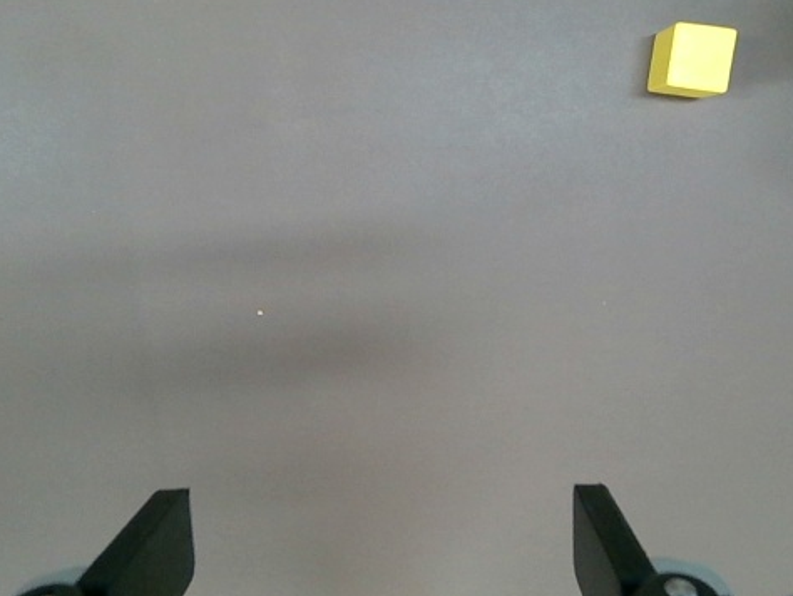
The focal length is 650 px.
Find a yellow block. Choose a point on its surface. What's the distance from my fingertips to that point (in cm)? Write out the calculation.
Where the fingertips would meet: at (383, 497), depth ~ 16.4 cm
Yellow block: at (691, 51), depth ~ 50.3 cm
Forward = object depth - fingertip depth = 50.3 - 16.4 = 33.9 cm
Right of the fingertips ~ 21.8 cm
Down from the fingertips ~ -22.4 cm
Total distance = sqrt(forward**2 + right**2 + down**2) = sqrt(33.9**2 + 21.8**2 + (-22.4)**2) = 46.1 cm
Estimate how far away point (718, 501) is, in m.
0.613
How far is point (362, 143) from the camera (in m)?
0.564
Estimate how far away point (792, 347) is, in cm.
58.9
